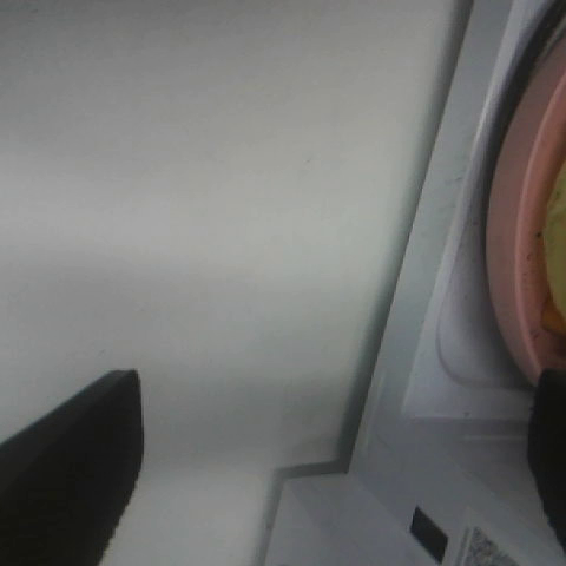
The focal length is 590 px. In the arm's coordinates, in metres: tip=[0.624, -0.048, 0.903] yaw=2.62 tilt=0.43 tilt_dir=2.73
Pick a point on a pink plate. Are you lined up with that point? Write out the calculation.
Pink plate: at (547, 114)
Spot straight below the gripper: (180, 227)
Gap right in the picture ≈ 0.122 m
Gap up in the picture ≈ 0.052 m
Picture right, in the arm's axes = (cos(yaw), sin(yaw)) = (cos(2.62), sin(2.62)) = (-0.867, 0.498)
Picture up, in the arm's axes = (-sin(yaw), cos(yaw)) = (-0.498, -0.867)
Move = gap right × picture right + gap up × picture up = 0.122 × (-0.867, 0.498) + 0.052 × (-0.498, -0.867) = (-0.132, 0.016) m
Goal = tip + move = (0.624, -0.048) + (-0.132, 0.016) = (0.492, -0.032) m
Length of the move = √((-0.132)² + 0.016²) = 0.133 m
Lined up (within 0.02 m)? 0.133 ≥ 0.02, so no
